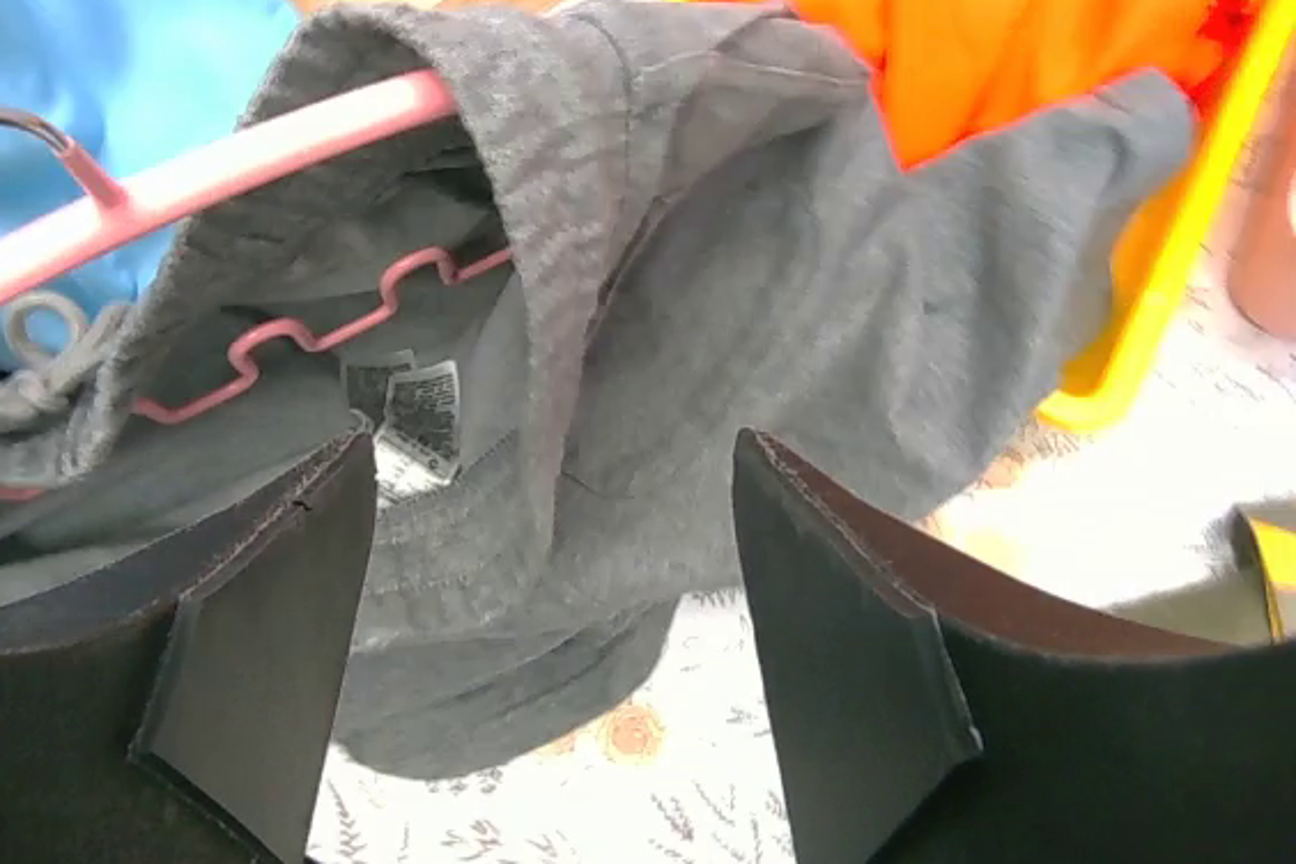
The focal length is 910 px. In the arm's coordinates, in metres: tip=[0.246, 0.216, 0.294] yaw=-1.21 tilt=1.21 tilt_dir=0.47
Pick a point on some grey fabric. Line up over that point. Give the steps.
Grey fabric: pixel (885, 341)
Going straight down, the gripper lands at: (712, 547)
Gap right in the picture: about 0.066 m
Gap up in the picture: about 0.072 m
Picture right, in the arm's axes = (cos(yaw), sin(yaw)) = (cos(-1.21), sin(-1.21)) = (0.353, -0.936)
Picture up, in the arm's axes = (-sin(yaw), cos(yaw)) = (0.936, 0.353)
Move = gap right * picture right + gap up * picture up = 0.066 * (0.353, -0.936) + 0.072 * (0.936, 0.353) = (0.091, -0.036) m
Goal = tip + move = (0.246, 0.216) + (0.091, -0.036) = (0.337, 0.180) m
Distance to move = sqrt(0.091^2 + (-0.036)^2) = 0.098 m
Lined up before the move (within 0.02 m)? 0.098 >= 0.02, so no
